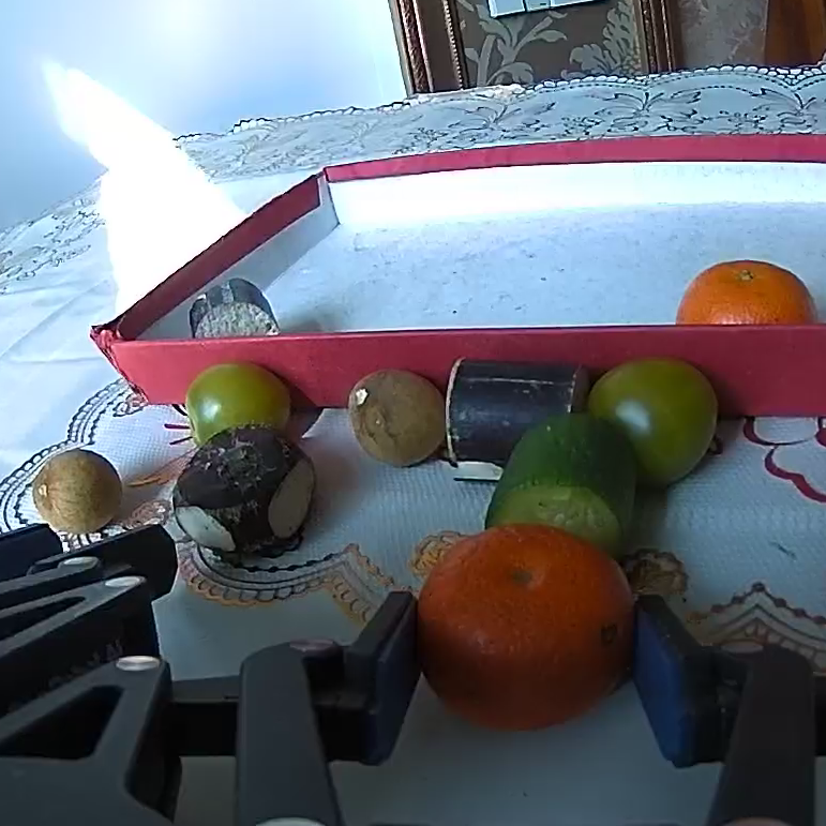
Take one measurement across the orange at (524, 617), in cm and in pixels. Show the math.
Real span ~ 3.6 cm
Edges: (524, 524), (524, 729)
Span in pixels = 729 - 524 = 205 px
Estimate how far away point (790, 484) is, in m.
0.20
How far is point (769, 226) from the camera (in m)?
0.34
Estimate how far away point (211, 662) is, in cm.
17.7
